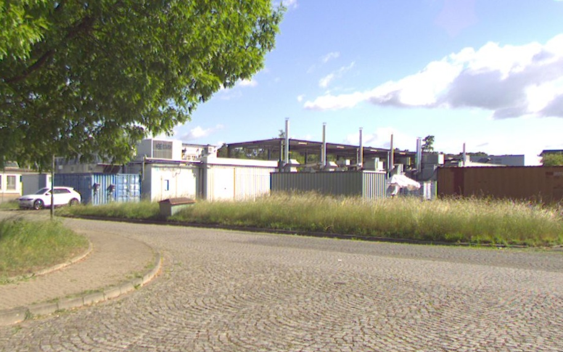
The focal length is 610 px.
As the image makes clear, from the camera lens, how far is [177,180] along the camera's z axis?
171 feet

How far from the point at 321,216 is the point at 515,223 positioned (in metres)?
6.74

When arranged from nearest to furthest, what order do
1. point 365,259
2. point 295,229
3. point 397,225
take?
point 365,259, point 397,225, point 295,229

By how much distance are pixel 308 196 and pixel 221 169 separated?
2894 centimetres

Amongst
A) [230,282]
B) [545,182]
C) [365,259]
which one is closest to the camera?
[230,282]

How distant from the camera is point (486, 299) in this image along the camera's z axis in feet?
29.4

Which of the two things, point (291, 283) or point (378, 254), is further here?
point (378, 254)

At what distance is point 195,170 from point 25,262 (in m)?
44.3

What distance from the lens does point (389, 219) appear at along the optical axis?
899 inches

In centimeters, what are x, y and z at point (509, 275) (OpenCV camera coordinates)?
(398, 171, 1163)

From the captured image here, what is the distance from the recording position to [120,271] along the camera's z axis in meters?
10.2

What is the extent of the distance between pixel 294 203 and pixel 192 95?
44.1 feet

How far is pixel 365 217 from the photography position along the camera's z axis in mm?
23343

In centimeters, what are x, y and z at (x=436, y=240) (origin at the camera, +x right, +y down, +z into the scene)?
(488, 200, 2065)

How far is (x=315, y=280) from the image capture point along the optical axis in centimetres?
1050

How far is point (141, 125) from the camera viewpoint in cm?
1401

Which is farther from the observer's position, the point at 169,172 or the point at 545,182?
the point at 169,172

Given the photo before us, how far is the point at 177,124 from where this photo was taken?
14.4 metres

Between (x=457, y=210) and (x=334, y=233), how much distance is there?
4.32 meters

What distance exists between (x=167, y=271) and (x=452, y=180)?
19992 millimetres

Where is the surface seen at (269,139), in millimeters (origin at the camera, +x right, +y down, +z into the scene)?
(-1597, -4032, 70742)

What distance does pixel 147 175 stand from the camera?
50.2 m

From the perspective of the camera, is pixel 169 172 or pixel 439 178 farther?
pixel 169 172
